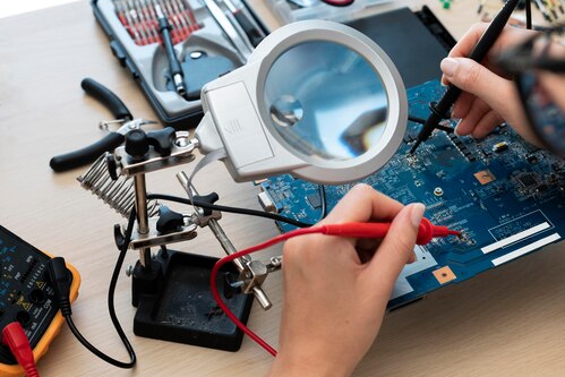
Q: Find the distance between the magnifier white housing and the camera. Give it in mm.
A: 778
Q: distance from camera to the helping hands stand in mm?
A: 762
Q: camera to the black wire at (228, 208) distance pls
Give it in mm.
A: 772
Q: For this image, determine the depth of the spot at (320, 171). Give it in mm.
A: 742
